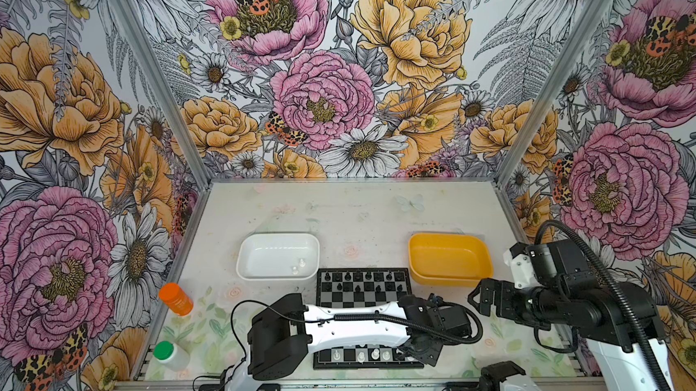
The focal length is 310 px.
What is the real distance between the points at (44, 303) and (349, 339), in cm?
59.1
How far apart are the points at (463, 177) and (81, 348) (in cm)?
131.9
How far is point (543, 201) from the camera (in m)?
1.041
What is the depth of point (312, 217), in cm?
114.0
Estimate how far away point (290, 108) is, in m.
1.052
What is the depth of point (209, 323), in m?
0.877
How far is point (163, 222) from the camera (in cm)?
100.2
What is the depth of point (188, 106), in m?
1.038
